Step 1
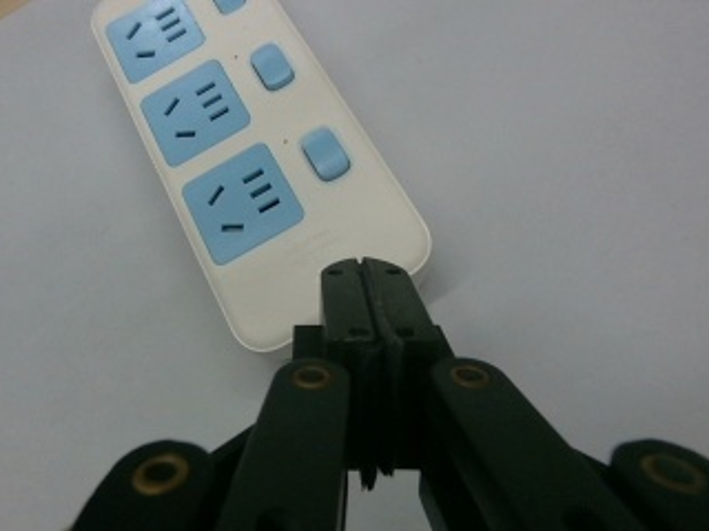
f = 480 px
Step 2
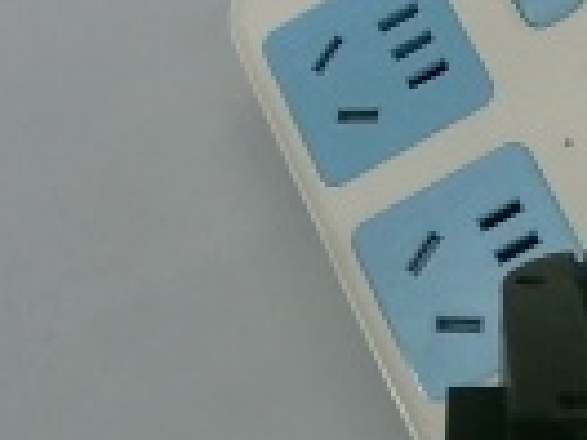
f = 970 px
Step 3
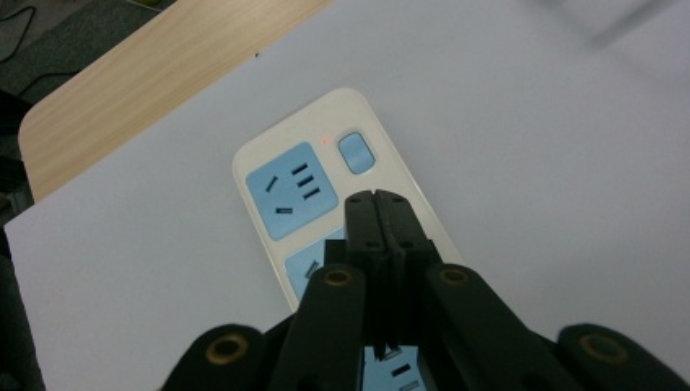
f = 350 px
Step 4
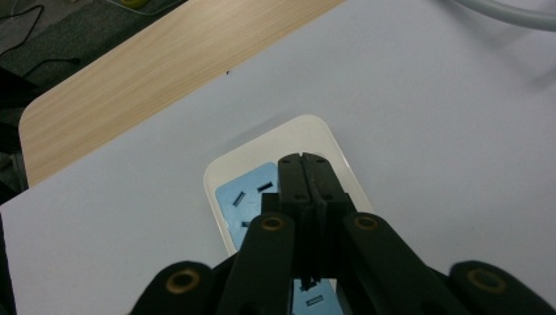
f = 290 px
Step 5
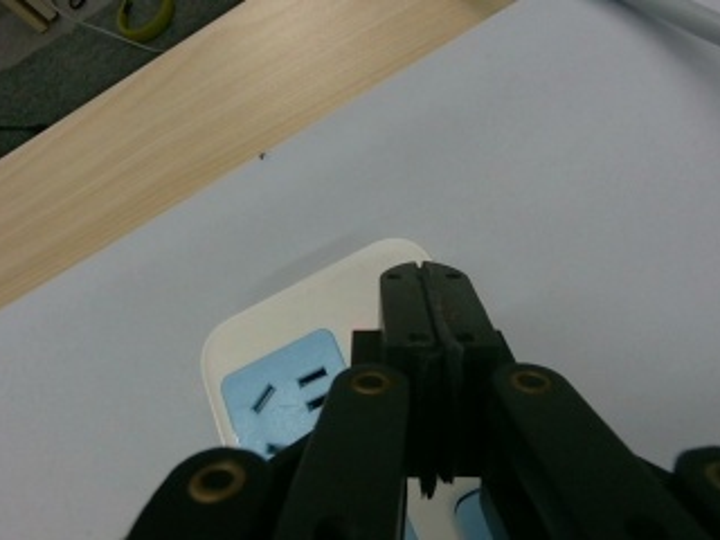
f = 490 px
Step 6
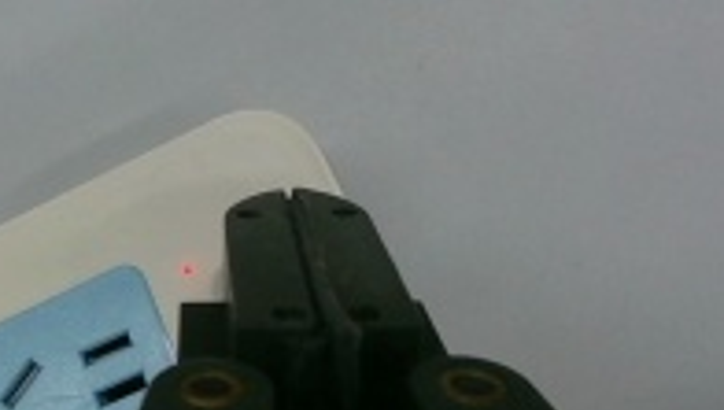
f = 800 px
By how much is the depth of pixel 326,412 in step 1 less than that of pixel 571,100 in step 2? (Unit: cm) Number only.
9.5
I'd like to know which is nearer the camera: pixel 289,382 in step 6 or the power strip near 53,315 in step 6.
pixel 289,382 in step 6
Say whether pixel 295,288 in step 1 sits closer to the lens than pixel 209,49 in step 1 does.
yes
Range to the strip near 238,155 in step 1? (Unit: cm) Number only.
16.6
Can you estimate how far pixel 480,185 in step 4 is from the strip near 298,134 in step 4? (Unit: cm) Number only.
9.8
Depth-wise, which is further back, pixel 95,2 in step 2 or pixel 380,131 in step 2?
pixel 95,2 in step 2
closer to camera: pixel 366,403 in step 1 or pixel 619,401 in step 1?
pixel 366,403 in step 1
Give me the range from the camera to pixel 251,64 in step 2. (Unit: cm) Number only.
18.7
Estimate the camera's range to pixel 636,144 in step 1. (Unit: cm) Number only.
18.4
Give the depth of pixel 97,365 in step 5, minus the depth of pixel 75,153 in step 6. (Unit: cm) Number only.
2.9
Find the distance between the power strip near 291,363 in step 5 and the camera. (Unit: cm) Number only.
13.0
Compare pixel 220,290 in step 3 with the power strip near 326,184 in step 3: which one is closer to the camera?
power strip near 326,184 in step 3
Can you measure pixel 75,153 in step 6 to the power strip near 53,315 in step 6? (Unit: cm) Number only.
4.8
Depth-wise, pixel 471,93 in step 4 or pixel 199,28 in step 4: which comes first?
pixel 471,93 in step 4
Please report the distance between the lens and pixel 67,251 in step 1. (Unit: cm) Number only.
19.6
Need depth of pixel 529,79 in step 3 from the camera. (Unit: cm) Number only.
17.2
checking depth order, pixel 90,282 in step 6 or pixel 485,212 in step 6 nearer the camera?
pixel 90,282 in step 6
